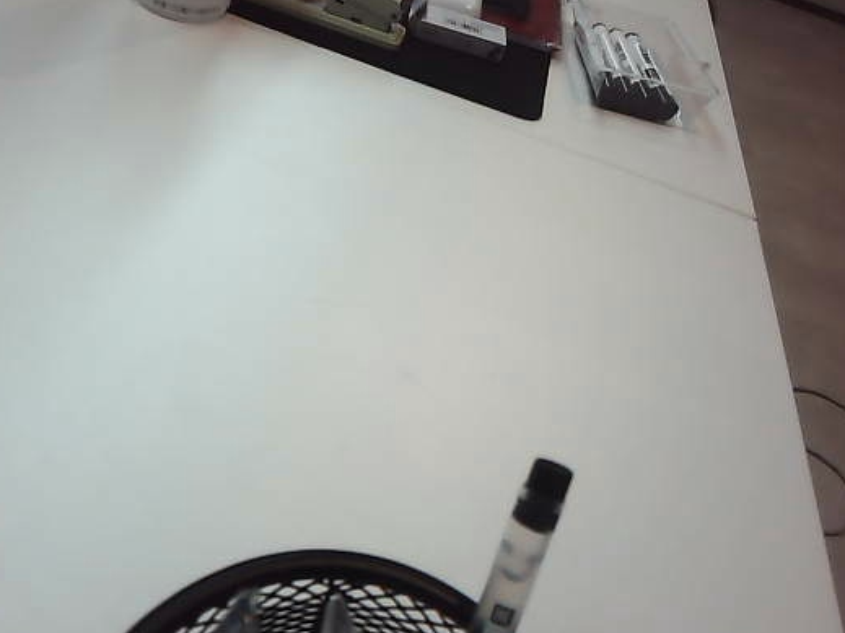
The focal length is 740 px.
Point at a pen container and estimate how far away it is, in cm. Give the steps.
Pixel: (645, 74)
Edges: (575, 43), (717, 91)
Span in the image = sqrt((717 - 575)^2 + (91 - 43)^2) = 150 px
Actual span ≈ 13.2 cm
Distance = focal length * actual span / span in the image = 740 * 13.2 / 150 = 65.1 cm
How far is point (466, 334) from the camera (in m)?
0.34
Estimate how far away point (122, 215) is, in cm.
34.4
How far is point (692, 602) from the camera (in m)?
0.27
